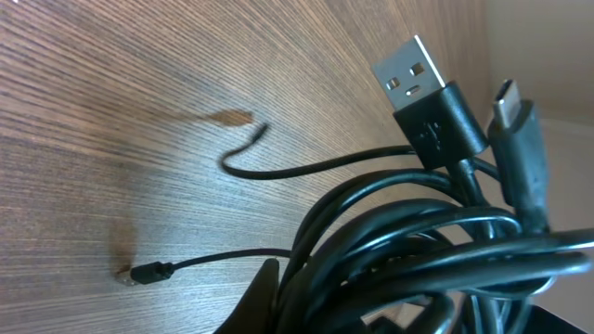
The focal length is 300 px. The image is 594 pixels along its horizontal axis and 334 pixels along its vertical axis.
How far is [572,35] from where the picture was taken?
0.487 m

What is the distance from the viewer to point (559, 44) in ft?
1.687

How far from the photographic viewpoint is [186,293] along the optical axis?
0.220m

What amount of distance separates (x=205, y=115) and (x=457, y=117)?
13.7cm

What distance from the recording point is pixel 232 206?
0.225m

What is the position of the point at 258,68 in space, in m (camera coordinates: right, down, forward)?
(-0.026, -0.067, 0.200)

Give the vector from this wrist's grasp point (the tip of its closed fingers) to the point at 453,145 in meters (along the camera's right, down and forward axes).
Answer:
(0.061, -0.042, 0.019)

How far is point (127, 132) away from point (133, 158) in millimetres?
15

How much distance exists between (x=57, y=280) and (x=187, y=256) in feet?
0.243

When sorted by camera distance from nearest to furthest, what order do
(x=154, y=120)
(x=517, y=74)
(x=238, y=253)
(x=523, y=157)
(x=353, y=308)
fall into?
(x=353, y=308) → (x=523, y=157) → (x=154, y=120) → (x=238, y=253) → (x=517, y=74)

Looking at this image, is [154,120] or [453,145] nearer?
[453,145]

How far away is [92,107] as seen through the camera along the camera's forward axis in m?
0.139

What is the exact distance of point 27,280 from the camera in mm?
143

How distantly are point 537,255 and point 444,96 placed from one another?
6.0cm

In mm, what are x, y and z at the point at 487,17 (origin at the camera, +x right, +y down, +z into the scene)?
(329, -261, 515)

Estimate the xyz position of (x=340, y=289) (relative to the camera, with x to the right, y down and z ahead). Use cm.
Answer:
(1.1, 3.2, 8.0)

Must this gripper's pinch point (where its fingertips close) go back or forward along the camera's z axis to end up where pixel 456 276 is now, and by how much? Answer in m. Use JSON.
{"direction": "back", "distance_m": 0.019}

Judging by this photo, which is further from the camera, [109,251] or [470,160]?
[109,251]

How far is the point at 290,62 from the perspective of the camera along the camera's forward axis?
0.220 m

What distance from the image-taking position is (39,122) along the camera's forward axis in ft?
0.416

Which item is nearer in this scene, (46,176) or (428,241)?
(428,241)

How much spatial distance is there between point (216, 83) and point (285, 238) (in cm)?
16.5

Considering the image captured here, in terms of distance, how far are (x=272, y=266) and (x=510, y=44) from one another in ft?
2.222

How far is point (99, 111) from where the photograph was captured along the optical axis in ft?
0.465

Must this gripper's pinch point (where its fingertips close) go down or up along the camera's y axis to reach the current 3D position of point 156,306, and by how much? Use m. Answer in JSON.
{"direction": "down", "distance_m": 0.061}

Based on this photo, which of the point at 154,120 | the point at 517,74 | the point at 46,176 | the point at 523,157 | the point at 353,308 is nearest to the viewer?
the point at 353,308

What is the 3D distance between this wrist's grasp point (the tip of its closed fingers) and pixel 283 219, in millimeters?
182
